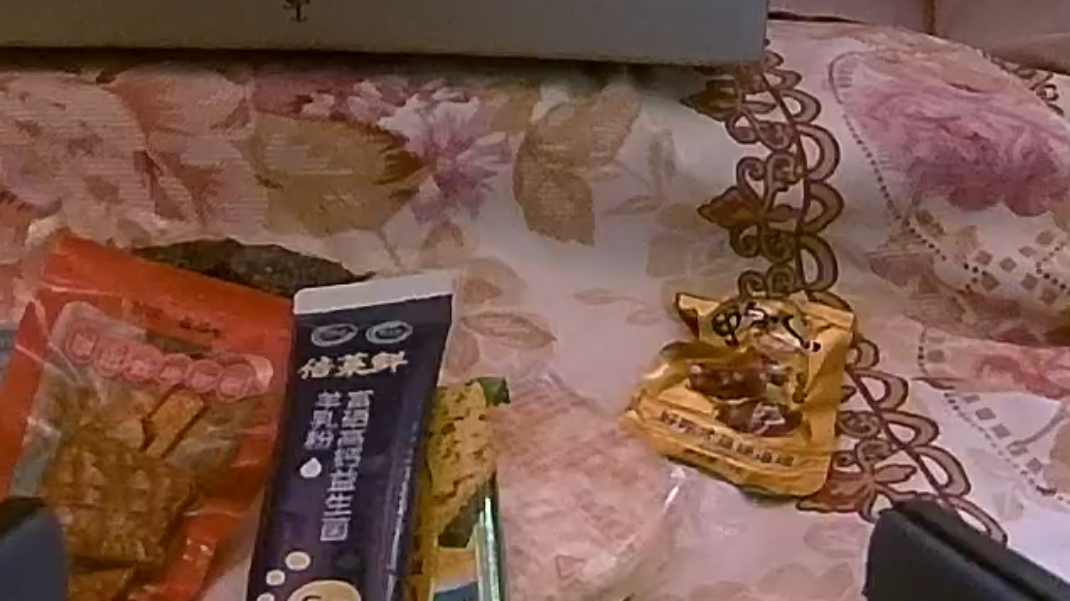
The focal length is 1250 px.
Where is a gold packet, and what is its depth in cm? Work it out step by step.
Pixel: (745, 389)
Endpoints: (652, 373), (837, 406)
Size in the image = √((837 - 652)² + (406 - 373)²) = 188 px
Physical size ≈ 5.8 cm
Depth = focal length × physical size / size in the image = 1250 × 5.8 / 188 = 38.6 cm
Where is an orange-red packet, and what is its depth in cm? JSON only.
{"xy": [139, 440], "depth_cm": 30.5}
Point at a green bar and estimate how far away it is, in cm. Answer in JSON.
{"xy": [459, 558], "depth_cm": 26.8}
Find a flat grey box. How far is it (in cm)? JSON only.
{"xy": [290, 10], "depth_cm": 42.2}
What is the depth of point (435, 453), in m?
0.294
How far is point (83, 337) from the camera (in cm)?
32.2
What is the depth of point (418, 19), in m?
0.423
